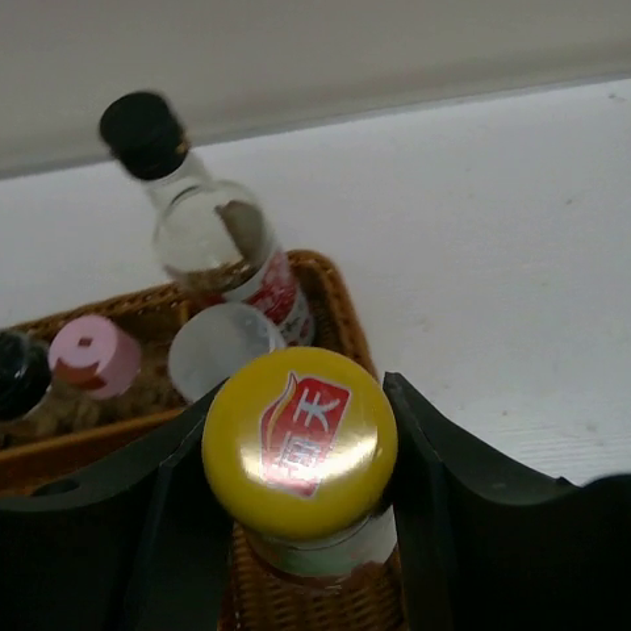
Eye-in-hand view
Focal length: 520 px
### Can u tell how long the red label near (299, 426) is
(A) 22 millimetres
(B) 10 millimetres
A

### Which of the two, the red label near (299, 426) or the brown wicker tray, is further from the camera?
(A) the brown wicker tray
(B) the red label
A

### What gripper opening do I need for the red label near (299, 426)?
14 millimetres

